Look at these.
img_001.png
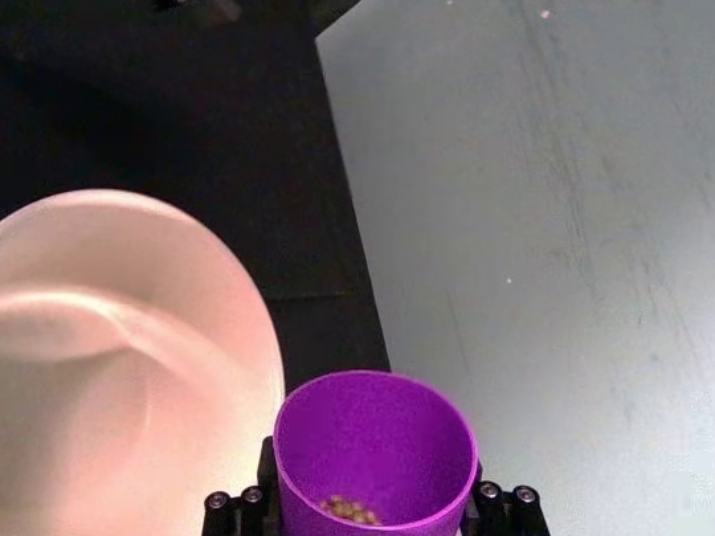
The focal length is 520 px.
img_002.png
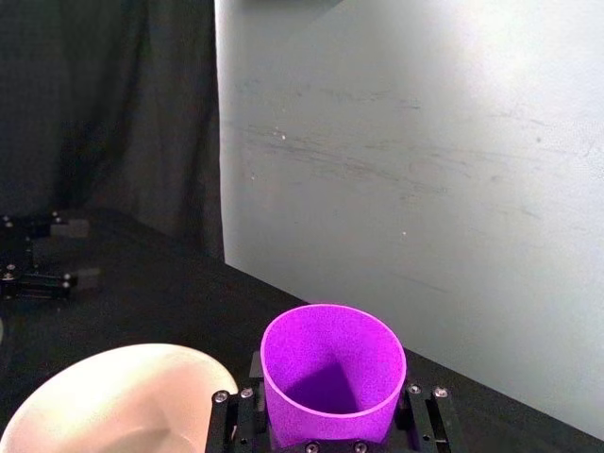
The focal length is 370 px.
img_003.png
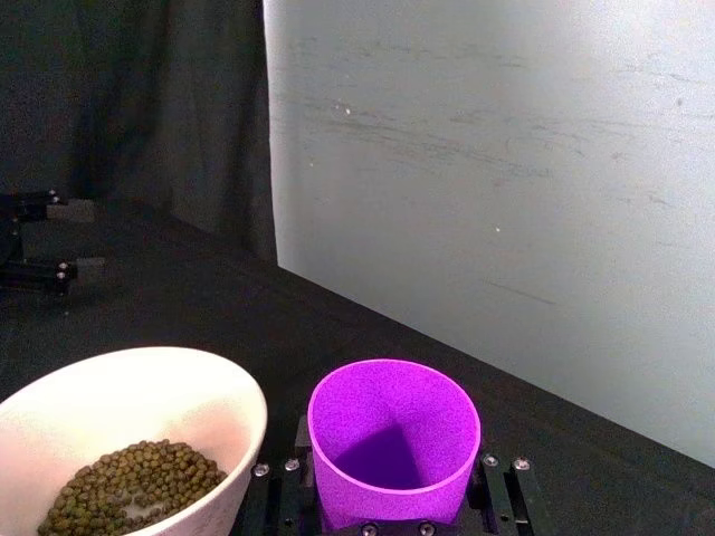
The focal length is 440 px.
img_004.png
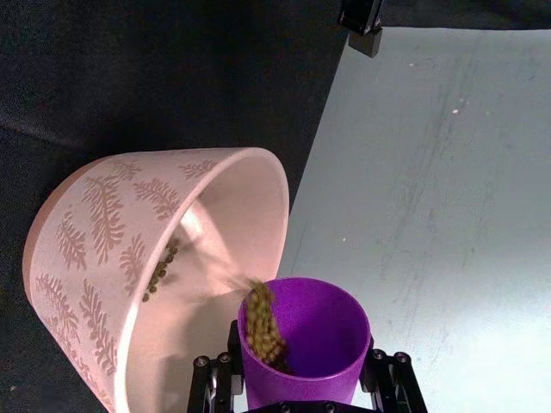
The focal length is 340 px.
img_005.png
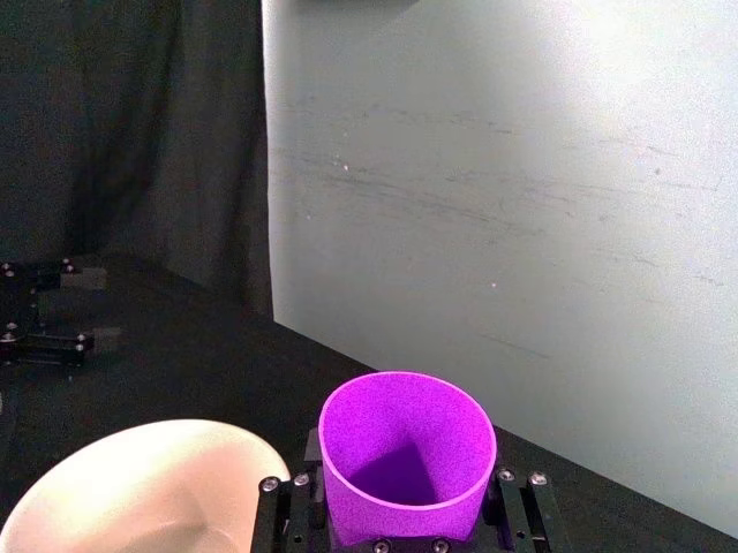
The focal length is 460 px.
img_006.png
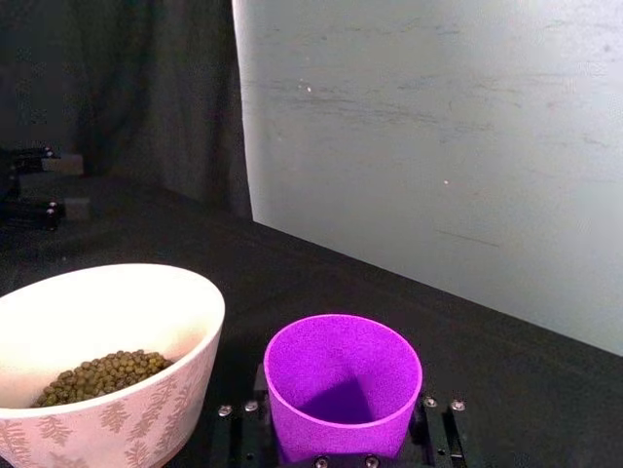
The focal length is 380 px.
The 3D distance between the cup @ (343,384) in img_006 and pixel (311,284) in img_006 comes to 24 cm.
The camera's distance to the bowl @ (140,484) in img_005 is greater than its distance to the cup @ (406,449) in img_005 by 12 cm.
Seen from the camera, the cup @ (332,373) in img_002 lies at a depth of 16 cm.
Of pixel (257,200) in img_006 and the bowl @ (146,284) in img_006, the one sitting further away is pixel (257,200) in img_006.
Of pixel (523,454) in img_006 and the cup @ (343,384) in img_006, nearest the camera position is the cup @ (343,384) in img_006.
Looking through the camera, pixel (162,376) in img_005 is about 48 cm away.
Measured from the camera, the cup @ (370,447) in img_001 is 16 cm away.
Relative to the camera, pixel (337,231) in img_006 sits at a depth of 87 cm.
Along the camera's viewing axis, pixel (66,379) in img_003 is 25 cm out.
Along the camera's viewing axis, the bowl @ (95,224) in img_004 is 12 cm out.
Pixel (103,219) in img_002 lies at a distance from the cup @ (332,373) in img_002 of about 73 cm.
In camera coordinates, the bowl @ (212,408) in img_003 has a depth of 28 cm.
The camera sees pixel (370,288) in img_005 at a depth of 89 cm.
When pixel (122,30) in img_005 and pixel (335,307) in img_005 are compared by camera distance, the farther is pixel (335,307) in img_005.
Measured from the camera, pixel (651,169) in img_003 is 55 cm away.
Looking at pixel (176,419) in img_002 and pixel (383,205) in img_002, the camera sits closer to pixel (176,419) in img_002.
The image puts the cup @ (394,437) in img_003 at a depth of 16 cm.
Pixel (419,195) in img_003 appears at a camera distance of 77 cm.
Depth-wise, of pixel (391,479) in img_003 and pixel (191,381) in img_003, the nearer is pixel (391,479) in img_003.
